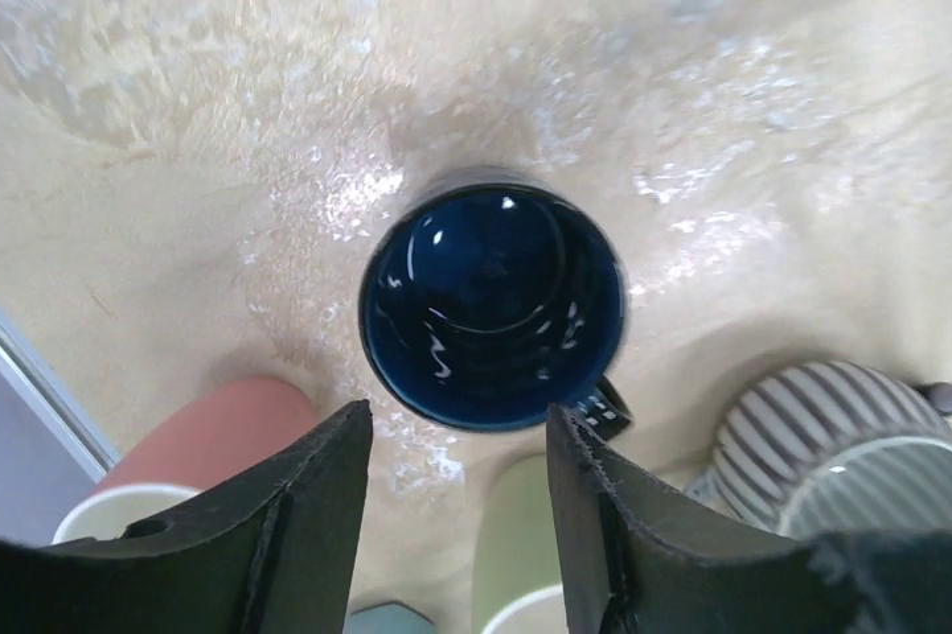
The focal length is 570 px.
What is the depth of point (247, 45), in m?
0.231
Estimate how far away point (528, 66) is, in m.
0.238
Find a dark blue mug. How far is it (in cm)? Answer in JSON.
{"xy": [493, 296], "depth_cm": 26.3}
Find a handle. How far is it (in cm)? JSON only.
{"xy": [602, 408], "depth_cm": 21.6}
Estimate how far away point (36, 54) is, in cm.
22.9
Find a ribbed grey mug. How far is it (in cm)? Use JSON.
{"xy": [840, 456], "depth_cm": 22.6}
